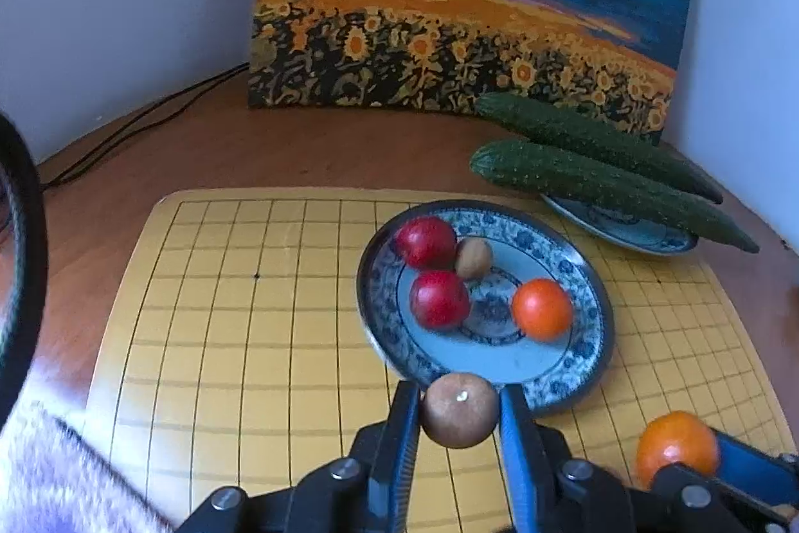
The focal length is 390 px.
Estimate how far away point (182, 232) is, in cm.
20.7
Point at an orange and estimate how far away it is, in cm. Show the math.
Location: (541, 307)
Endpoints: (521, 284), (561, 334)
Apparent size = √((561 − 521)² + (334 − 284)²) = 64 px
Actual size ≈ 3.3 cm
Distance = focal length × actual size / apparent size = 390 × 3.3 / 64 = 20.1 cm
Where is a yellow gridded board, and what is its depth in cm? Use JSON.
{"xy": [238, 368], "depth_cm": 16.8}
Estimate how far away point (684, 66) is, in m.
0.425
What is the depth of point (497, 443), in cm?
17.7
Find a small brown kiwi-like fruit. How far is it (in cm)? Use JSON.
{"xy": [463, 403], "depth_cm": 11.0}
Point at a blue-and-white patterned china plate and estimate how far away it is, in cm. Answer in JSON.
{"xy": [555, 374], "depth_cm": 20.2}
